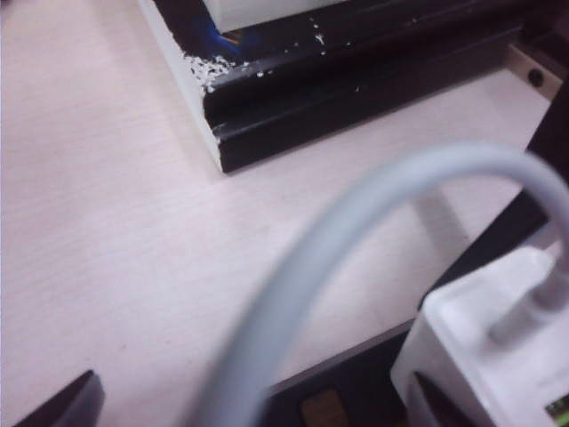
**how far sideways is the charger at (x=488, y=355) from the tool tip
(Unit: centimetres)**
Right 4.9 cm

